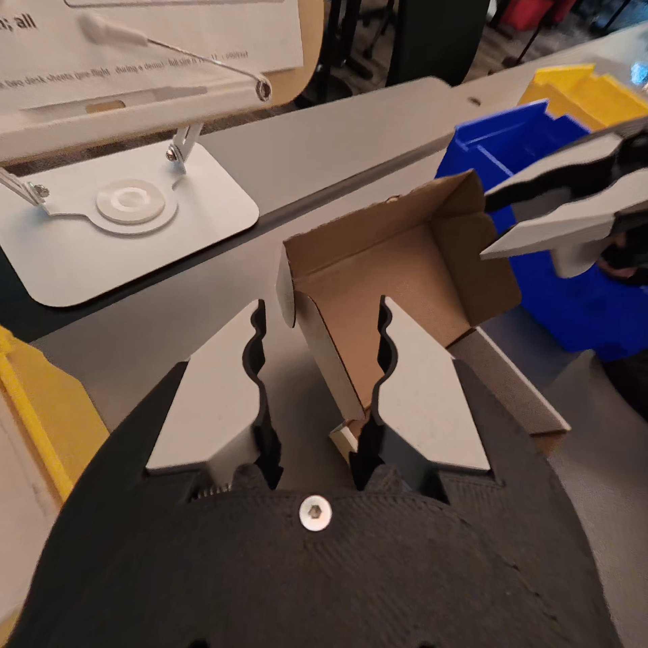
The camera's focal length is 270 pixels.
viewer distance to the surface at (252,271)	11.4 inches
the surface at (392,25)–the surface at (600,418) distance	143.8 inches
the surface at (178,114) depth estimate	6.4 inches
the surface at (600,51) or the surface at (494,77) nearer camera	The surface at (494,77)
distance from the surface at (252,271) to the surface at (178,114)	5.7 inches
the surface at (600,51) distance from the surface at (494,77)	28.8 inches
